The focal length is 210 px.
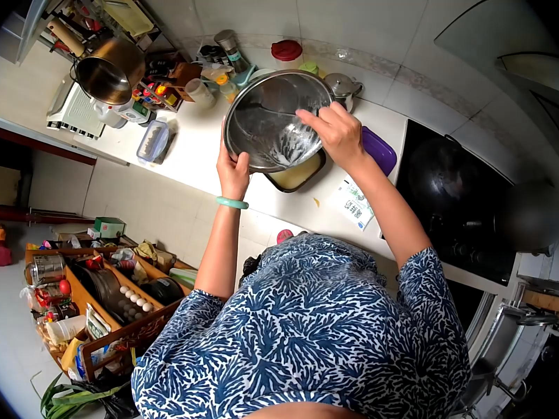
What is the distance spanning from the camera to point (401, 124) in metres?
0.661

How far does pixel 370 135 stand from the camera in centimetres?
66.2

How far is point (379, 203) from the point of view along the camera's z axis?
13.79 inches

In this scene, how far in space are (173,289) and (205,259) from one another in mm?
872

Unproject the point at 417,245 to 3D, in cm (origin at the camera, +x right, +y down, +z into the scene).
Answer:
(24.4, 6.4, 31.6)

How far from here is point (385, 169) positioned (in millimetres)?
666

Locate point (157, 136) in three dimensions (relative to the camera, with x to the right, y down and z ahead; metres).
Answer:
(-0.476, -0.286, 0.705)

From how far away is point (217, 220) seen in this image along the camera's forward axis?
1.324 feet

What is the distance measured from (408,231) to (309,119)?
0.839ft

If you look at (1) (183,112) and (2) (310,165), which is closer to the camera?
(2) (310,165)

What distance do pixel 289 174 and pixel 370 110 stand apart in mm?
417

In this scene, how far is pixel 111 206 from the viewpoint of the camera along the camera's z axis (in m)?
1.782

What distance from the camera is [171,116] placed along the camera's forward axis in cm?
79.2

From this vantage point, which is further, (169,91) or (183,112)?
(183,112)

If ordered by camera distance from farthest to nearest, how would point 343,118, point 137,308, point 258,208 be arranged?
1. point 137,308
2. point 258,208
3. point 343,118

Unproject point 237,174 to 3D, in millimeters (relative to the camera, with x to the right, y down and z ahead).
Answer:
(-77, -64, 388)

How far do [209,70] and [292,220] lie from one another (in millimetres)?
645

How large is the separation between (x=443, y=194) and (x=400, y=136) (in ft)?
0.905

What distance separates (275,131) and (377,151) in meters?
0.377

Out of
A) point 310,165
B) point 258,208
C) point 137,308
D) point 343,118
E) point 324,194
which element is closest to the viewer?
point 343,118

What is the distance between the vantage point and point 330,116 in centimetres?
31.3

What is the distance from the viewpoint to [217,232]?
0.399 metres
